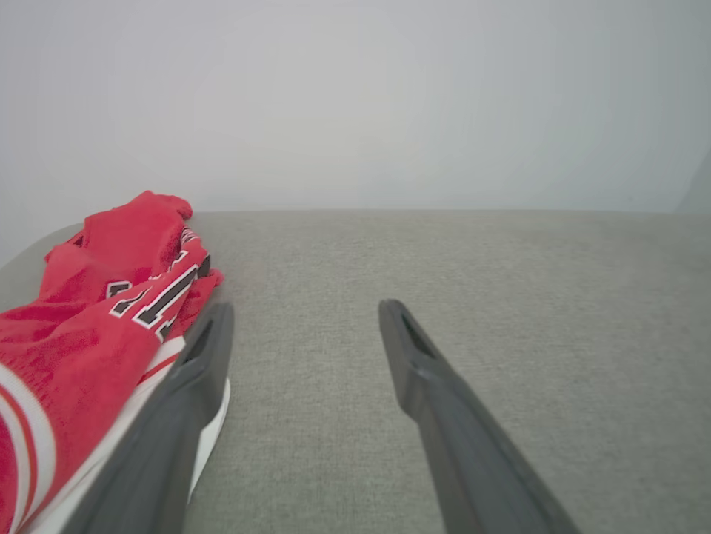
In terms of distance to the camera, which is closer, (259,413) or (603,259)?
(259,413)

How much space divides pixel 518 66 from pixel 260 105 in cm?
37.2

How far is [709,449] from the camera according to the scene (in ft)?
0.72

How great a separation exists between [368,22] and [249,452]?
1.668 ft

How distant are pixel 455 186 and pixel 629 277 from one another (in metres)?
0.33

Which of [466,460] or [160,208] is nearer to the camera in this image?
[466,460]

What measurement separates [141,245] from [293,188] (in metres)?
0.30

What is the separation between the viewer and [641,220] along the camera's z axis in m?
0.46

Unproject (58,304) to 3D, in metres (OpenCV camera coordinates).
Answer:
(-0.191, 0.025, 0.213)

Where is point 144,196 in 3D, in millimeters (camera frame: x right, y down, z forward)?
(-243, -81, 392)

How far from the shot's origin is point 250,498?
182 mm

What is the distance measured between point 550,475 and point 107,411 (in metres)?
0.24

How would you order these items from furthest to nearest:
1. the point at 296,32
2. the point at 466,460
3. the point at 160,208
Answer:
1. the point at 296,32
2. the point at 160,208
3. the point at 466,460

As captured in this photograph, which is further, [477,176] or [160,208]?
[477,176]

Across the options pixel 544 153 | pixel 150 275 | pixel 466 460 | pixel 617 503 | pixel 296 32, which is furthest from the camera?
pixel 544 153

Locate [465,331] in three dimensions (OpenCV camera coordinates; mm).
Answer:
(78, 47, 277)

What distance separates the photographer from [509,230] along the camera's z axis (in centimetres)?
41.1

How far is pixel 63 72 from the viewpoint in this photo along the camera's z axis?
440mm

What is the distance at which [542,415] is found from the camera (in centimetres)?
22.8

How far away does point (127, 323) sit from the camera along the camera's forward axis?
200mm

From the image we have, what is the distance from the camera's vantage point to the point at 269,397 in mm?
224

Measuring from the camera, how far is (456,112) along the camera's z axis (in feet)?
1.84

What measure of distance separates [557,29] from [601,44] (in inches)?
2.99
